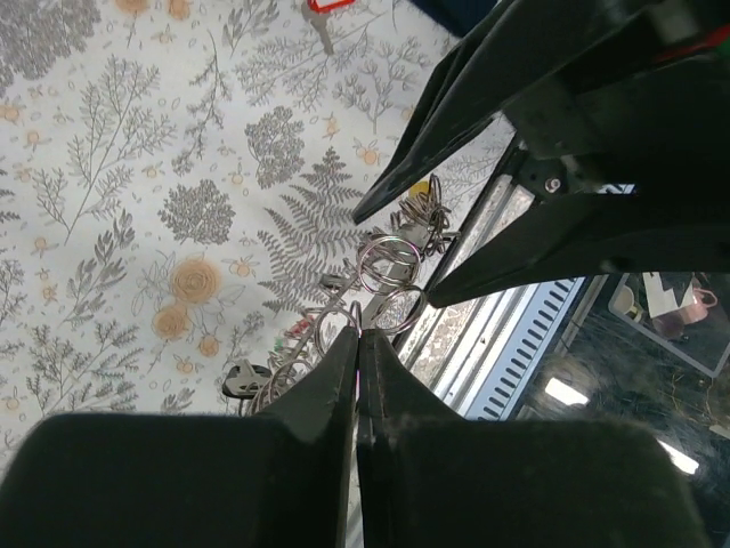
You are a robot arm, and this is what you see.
foreground pick, the spot at pixel (610,83) vs the spot at pixel (494,228) ... the spot at pixel (610,83)
the spot at pixel (634,391) distance from the spot at pixel (610,339) ... 61 mm
the spot at pixel (494,228) to the spot at pixel (391,26) dist ... 214 mm
the spot at pixel (391,26) depth ... 414 mm
range the spot at pixel (607,206) to the spot at pixel (610,83) ... 43 mm
the spot at pixel (634,391) depth estimate ... 457 mm
